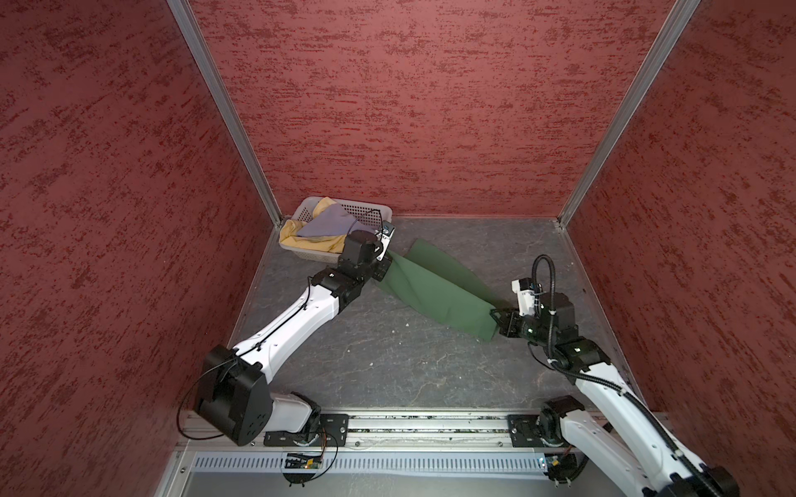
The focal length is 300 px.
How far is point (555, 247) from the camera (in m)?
1.16
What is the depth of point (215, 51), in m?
0.82
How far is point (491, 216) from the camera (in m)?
1.27
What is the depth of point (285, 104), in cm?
92.0
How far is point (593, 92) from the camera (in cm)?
89.7
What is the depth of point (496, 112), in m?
0.93
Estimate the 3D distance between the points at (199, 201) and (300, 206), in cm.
36.1
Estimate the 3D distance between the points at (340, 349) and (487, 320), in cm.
43.6
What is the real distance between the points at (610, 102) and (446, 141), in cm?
50.9
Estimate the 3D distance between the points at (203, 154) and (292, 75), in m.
0.33
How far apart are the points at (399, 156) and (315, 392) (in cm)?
78.6
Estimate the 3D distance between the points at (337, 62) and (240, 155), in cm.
46.7
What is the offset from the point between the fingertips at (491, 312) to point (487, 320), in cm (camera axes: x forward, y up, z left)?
-0.7, -2.2, 1.3
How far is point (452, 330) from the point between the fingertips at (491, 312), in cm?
16.9
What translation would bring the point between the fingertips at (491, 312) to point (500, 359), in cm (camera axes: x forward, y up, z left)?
6.3, -15.3, -4.4
